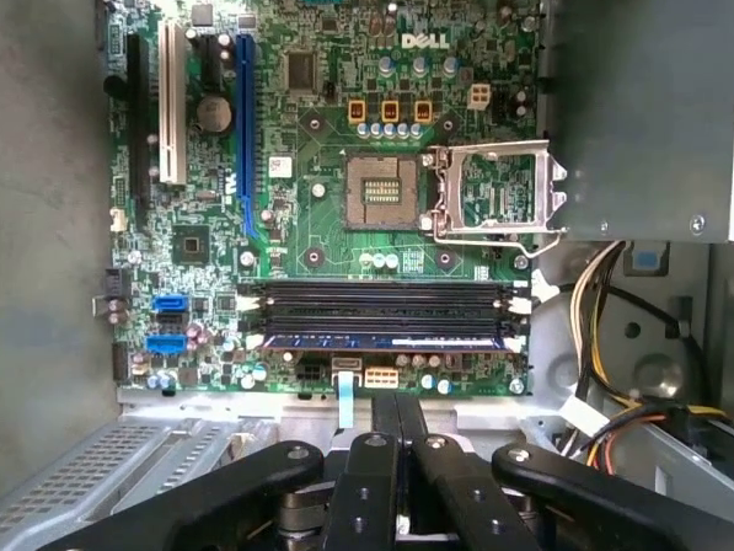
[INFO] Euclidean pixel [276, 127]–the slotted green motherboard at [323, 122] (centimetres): 3
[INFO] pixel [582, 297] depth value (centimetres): 28
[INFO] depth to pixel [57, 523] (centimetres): 19
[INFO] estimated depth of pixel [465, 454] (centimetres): 12
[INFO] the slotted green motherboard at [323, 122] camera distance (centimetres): 27
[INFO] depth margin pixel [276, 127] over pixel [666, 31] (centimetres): 11
